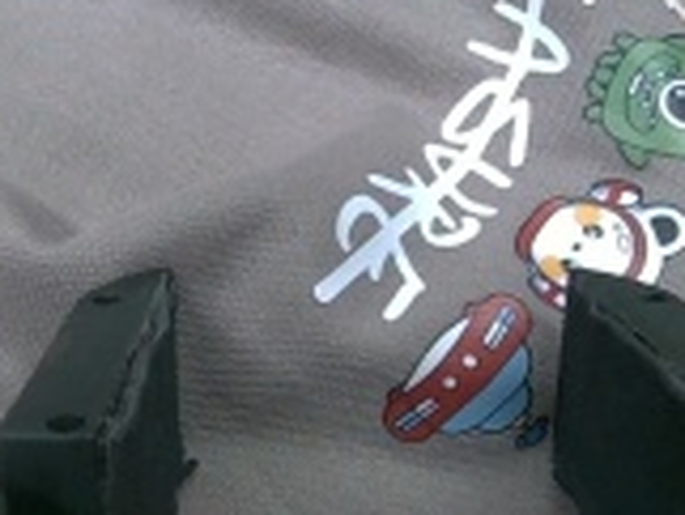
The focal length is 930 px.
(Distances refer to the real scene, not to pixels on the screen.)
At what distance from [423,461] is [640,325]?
27 millimetres

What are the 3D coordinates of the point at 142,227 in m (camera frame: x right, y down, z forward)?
(-0.023, -0.003, 0.105)

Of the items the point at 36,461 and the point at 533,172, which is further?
the point at 533,172

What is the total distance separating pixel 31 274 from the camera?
101mm

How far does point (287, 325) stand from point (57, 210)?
33mm

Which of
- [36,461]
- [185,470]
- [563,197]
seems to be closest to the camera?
[36,461]

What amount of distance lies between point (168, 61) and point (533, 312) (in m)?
0.06

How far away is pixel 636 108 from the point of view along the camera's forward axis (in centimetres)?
12.5

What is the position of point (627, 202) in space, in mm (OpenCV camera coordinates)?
(35, -7, 116)

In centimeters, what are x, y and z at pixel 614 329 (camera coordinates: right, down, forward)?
(2.5, 0.7, 8.6)

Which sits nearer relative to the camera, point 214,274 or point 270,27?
point 214,274

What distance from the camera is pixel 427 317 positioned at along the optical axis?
0.10 m

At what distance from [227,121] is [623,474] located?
0.217ft

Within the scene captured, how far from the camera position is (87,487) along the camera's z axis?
6.7cm

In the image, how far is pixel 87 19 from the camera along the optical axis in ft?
0.43

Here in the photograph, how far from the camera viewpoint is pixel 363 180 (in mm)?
115

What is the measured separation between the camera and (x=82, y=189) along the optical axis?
0.11m

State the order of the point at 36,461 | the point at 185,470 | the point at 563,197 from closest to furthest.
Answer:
the point at 36,461, the point at 185,470, the point at 563,197

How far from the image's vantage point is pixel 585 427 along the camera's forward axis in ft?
0.30

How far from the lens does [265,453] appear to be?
0.10 metres

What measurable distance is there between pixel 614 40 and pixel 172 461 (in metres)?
0.09

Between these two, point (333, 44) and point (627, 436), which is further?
point (333, 44)

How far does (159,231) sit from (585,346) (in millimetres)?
48
